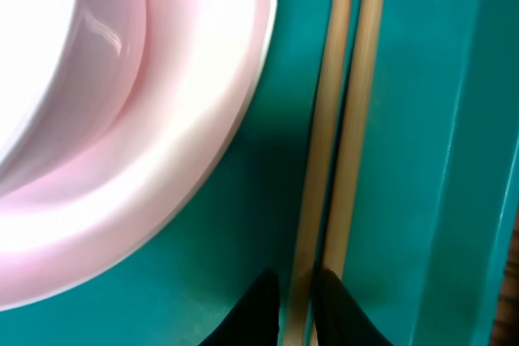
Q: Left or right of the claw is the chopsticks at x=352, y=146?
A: Right
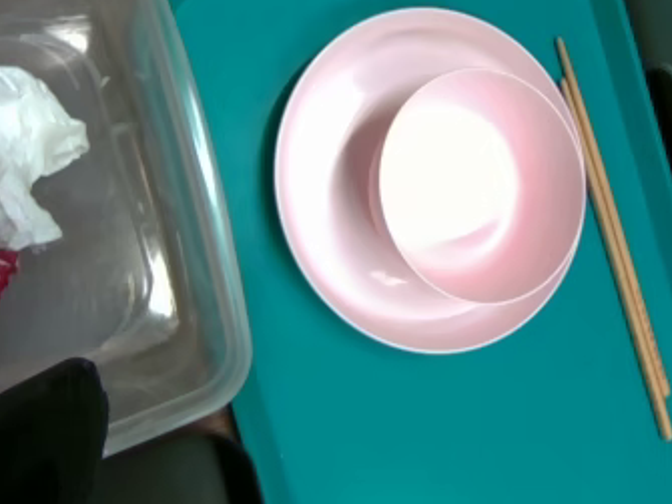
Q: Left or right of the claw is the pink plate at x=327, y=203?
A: Left
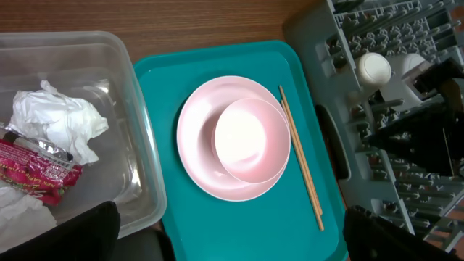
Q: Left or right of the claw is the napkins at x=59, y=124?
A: Left
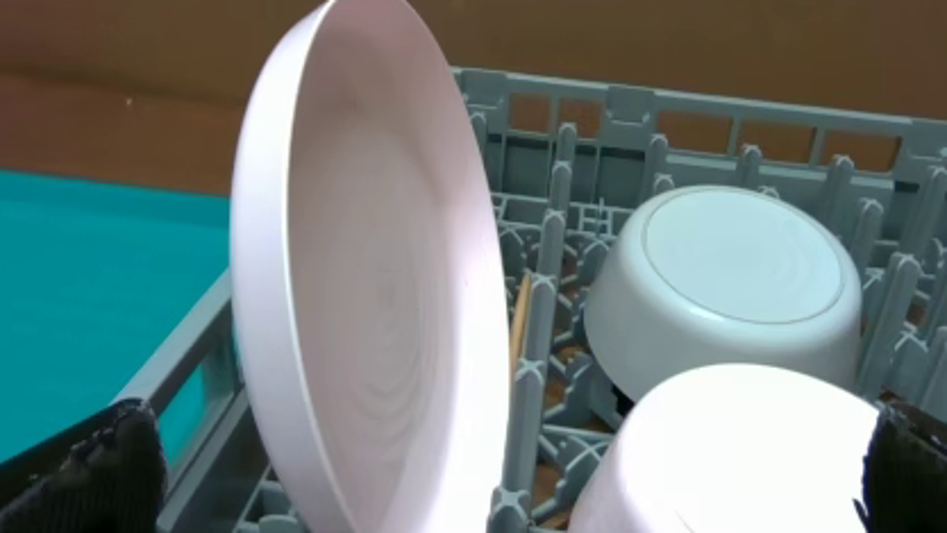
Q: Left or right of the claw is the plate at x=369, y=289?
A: Left
